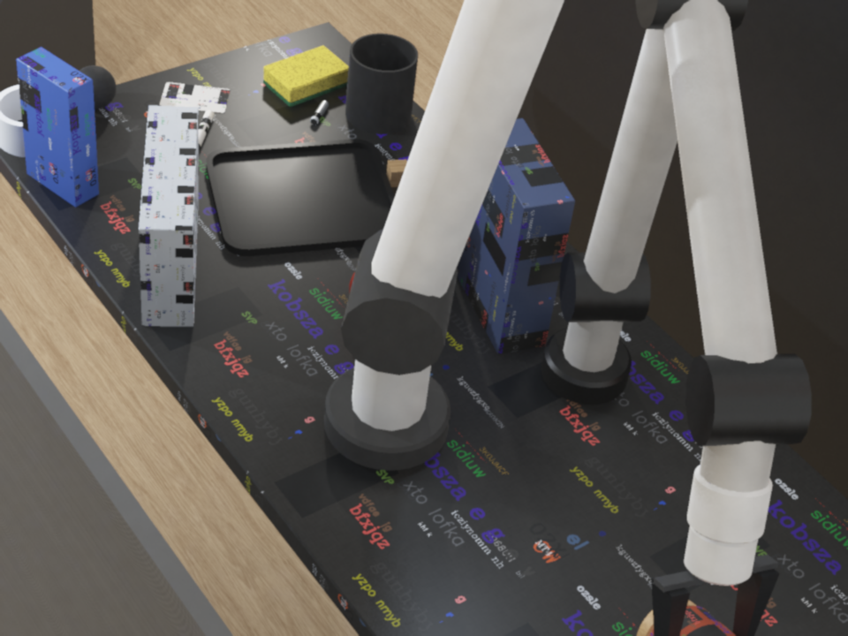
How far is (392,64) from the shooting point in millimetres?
2133

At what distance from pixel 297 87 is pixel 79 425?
743 mm

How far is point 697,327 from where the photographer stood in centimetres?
236.2

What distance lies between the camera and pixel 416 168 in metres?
1.460

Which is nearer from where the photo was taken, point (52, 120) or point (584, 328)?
point (584, 328)

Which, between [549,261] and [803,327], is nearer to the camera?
[549,261]

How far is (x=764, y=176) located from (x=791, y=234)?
8.5 centimetres

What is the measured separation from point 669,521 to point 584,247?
92.2cm

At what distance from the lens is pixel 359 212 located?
1982mm

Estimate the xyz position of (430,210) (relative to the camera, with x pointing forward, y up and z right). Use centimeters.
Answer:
(147.1, 9.9, 0.6)

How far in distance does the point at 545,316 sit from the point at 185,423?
1.294 meters

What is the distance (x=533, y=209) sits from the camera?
1684 mm

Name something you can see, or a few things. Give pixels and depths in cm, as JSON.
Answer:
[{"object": "battery", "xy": [319, 112], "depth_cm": 211.3}, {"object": "sponge", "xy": [306, 76], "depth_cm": 213.8}]

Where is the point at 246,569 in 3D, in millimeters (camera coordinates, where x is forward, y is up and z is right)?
(2720, -427, -301)

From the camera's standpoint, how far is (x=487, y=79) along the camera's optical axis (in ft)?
4.481

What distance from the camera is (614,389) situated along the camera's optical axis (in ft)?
5.809

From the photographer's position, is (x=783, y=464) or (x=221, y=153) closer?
(x=783, y=464)

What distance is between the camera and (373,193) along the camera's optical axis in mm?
2011
